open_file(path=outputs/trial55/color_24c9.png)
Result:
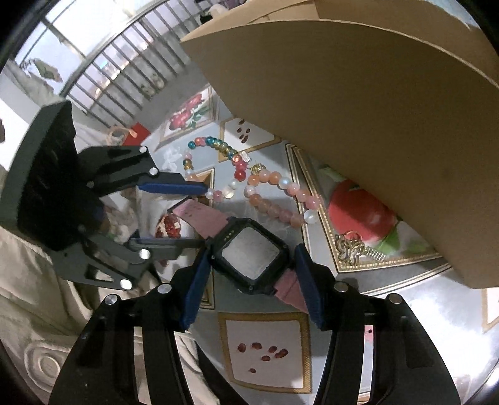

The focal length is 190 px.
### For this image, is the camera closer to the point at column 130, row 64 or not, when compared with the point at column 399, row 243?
No.

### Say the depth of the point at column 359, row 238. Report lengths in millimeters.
108

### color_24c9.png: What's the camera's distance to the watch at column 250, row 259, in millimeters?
110

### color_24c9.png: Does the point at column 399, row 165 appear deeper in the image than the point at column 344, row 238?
No.

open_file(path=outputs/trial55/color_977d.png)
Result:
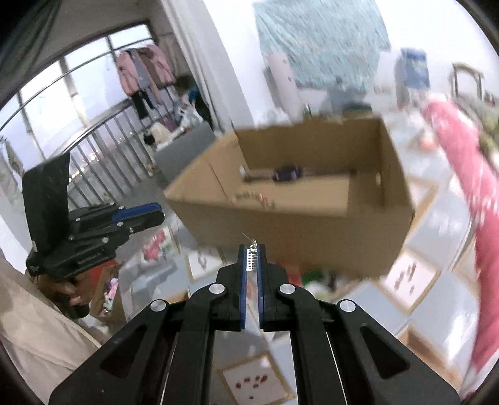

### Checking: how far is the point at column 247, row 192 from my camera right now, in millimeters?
378

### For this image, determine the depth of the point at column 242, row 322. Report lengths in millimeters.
68

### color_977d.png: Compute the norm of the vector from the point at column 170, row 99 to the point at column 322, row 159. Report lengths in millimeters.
2640

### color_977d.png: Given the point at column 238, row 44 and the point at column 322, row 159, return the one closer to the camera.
point at column 322, row 159

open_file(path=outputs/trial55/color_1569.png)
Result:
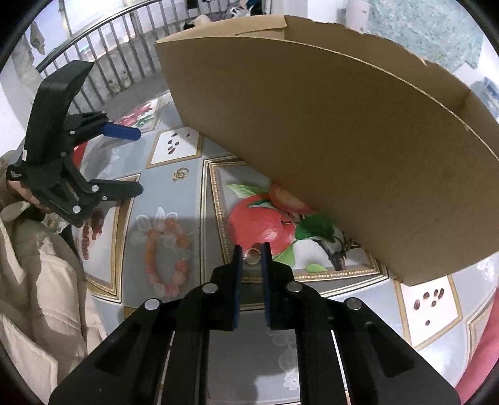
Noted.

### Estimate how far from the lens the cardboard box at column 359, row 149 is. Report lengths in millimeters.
72

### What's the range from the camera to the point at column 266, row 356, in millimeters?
93

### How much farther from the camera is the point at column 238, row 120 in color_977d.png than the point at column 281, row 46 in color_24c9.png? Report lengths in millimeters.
1669

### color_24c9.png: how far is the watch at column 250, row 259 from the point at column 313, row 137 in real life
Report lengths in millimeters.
88

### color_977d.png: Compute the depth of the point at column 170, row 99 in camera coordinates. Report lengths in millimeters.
2183

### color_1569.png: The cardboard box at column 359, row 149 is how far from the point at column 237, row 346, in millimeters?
131

